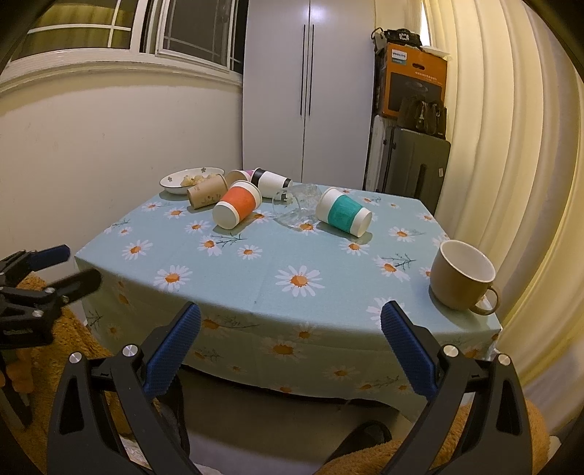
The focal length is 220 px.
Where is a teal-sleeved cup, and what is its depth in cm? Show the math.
Position in the image: (337, 210)
Edges: (337, 227), (351, 198)
Size in pixels = √((351 − 337)² + (227 − 198)²) = 32 px
Physical size ≈ 5.9 cm
Depth = focal length × physical size ÷ size in pixels = 220 × 5.9 ÷ 32 = 40.6 cm
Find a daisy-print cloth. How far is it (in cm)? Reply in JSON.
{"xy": [291, 304], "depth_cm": 26.8}
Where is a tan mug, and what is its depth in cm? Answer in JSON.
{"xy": [461, 274], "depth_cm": 21.3}
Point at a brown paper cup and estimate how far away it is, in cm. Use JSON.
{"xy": [210, 192], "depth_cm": 48.0}
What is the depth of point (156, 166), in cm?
85.2
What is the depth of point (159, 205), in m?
0.52
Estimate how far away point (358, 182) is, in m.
1.70
